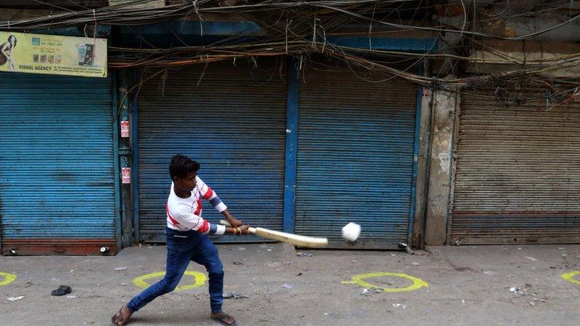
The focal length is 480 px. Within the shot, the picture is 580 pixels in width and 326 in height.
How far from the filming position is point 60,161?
6.67 meters

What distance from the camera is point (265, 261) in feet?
21.0

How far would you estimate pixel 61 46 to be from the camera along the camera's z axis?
6.14 metres

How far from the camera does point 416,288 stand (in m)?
5.43

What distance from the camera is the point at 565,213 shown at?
721 cm

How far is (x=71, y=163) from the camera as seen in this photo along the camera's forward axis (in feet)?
21.9

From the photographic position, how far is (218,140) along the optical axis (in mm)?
6816

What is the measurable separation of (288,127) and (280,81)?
2.19ft

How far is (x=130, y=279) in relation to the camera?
5.73 metres

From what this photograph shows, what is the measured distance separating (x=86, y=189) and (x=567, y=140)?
7.08m

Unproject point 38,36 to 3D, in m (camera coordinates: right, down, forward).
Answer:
(-3.12, -1.57, 6.07)

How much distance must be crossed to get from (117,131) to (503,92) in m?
5.44

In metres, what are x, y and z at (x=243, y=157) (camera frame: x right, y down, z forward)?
(-0.67, -0.08, 6.86)

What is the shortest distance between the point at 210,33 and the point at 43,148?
2.79 m

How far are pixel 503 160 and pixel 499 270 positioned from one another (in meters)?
1.81

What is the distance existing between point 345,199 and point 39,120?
172 inches

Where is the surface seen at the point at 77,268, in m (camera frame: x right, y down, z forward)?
(-2.72, 1.36, 6.20)

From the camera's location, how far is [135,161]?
267 inches

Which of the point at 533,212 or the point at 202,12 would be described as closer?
the point at 202,12
